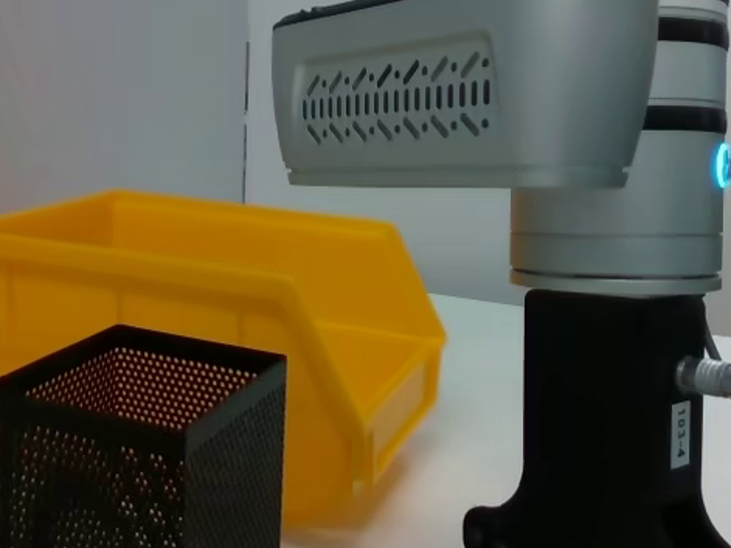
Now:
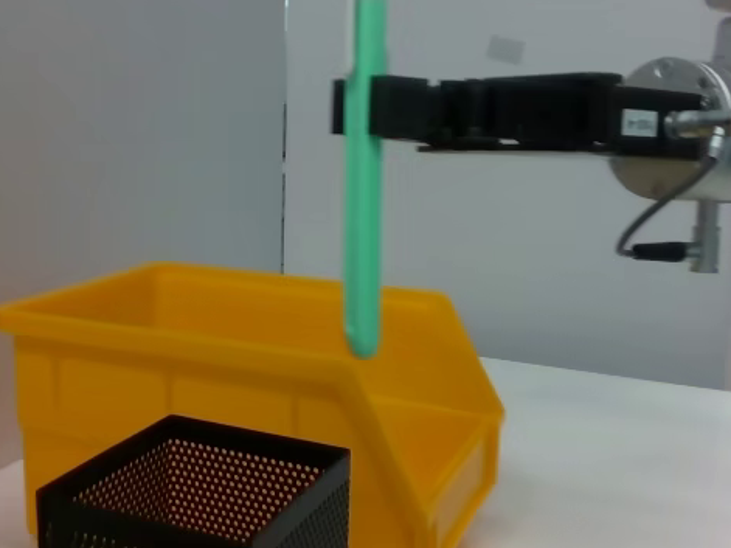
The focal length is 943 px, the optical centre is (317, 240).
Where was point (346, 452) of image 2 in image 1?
[283, 358]
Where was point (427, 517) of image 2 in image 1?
[363, 426]
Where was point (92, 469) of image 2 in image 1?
[39, 369]
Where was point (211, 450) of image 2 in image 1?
[156, 358]
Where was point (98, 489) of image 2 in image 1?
[45, 389]
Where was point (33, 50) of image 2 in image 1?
out of view
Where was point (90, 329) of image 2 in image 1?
[43, 247]
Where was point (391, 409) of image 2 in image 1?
[338, 332]
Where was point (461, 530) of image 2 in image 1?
[398, 442]
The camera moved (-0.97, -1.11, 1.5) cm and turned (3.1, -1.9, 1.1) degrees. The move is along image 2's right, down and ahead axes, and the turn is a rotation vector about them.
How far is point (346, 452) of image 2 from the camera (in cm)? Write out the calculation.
In image 1: (283, 358)
Lens distortion: small
Without the rotation = (283, 358) rotated by (-3.1, 1.9, -1.1) degrees = (317, 410)
Parallax in y = 410 − 452 = -42 px
Pixels from centre = 410 − 240 = 170 px
Depth = (focal length × move down − pixels from centre × move ahead) / parallax = (943 × (-1.11) − 170 × 1.5) / (-42) = (-1046.73 − 255) / (-42) = -1301.73 / (-42) = 31.0 cm
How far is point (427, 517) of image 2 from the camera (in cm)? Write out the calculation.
In image 1: (363, 426)
Lens distortion: small
Without the rotation = (363, 426) rotated by (-3.1, 1.9, -1.1) degrees = (399, 479)
Parallax in y = 479 − 517 = -38 px
Pixels from centre = 479 − 240 = 239 px
Depth = (focal length × move down − pixels from centre × move ahead) / parallax = (943 × (-1.11) − 239 × 1.5) / (-38) = (-1046.73 − 358.5) / (-38) = -1405.23 / (-38) = 37.0 cm
